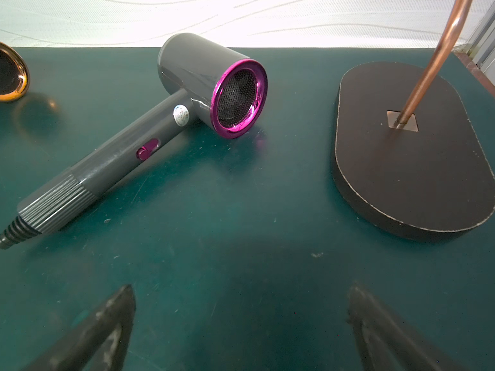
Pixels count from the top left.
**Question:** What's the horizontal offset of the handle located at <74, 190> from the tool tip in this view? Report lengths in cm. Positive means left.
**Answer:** 13.6

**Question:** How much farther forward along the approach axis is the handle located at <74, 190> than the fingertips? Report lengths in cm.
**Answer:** 8.9

